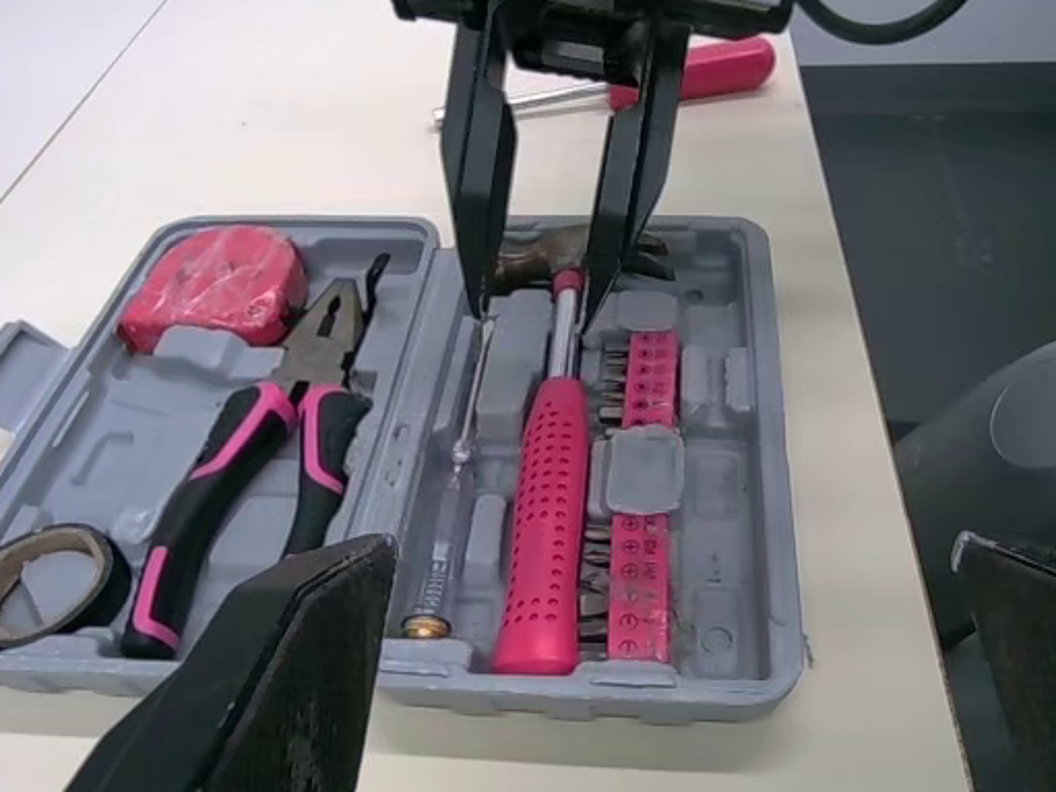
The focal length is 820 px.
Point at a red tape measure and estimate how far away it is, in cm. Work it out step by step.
Location: (207, 282)
Endpoints: (137, 291), (306, 282)
Apparent span = sqrt((306 - 137)**2 + (291 - 282)**2) = 169 px
Physical span ~ 6.4 cm
Distance from the camera = focal length * physical span / apparent span = 820 * 6.4 / 169 = 31.1 cm
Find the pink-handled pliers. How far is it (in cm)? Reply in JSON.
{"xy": [220, 480], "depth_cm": 25.8}
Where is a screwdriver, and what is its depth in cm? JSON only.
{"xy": [453, 509], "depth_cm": 25.2}
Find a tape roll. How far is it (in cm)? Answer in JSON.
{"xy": [38, 580], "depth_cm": 24.5}
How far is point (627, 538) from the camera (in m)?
0.237
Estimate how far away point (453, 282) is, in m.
0.305
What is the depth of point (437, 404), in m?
0.271
